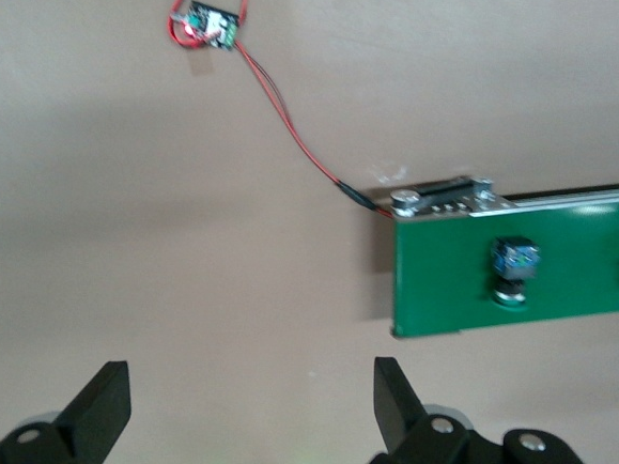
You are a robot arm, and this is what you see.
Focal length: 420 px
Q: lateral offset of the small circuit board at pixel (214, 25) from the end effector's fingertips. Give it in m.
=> left by 0.056 m
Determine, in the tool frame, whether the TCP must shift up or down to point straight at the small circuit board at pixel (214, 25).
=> up
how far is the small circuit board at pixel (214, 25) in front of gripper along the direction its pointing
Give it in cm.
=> roughly 26.9 cm
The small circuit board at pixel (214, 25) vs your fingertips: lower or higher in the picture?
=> higher
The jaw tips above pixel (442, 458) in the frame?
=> yes
